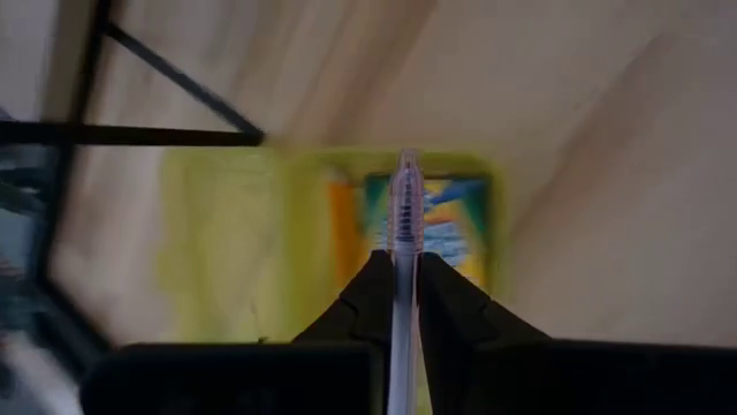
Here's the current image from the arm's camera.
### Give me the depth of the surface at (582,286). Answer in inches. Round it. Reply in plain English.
It's about 8 inches away.

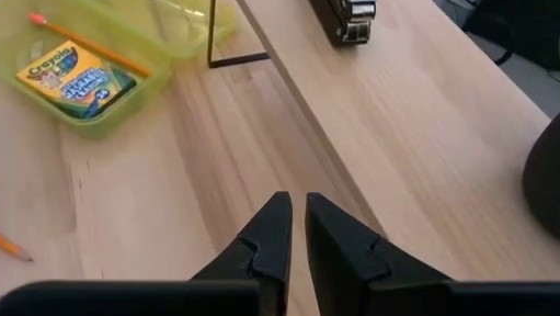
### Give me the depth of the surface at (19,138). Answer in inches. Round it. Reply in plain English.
It's about 14 inches away.

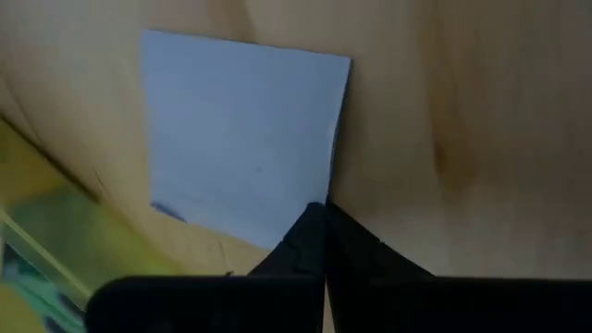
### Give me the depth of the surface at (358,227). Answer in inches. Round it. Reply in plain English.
It's about 3 inches away.

